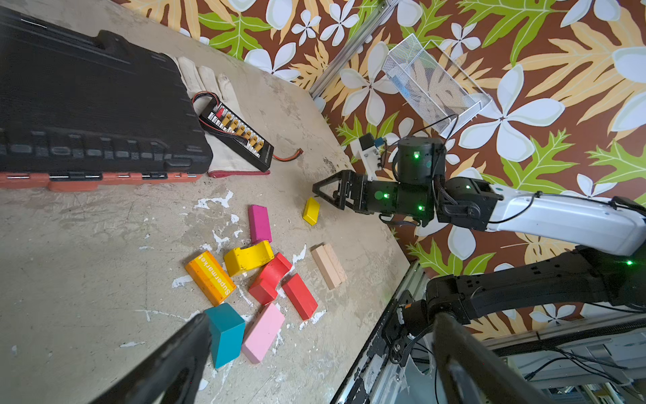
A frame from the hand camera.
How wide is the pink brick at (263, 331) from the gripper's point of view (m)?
0.034m
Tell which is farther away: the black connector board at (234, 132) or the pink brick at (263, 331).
the black connector board
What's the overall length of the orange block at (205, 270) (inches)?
2.2in
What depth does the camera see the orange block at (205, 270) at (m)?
0.268m
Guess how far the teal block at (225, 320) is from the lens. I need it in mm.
251mm
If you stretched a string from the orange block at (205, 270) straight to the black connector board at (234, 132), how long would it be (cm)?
23.3cm
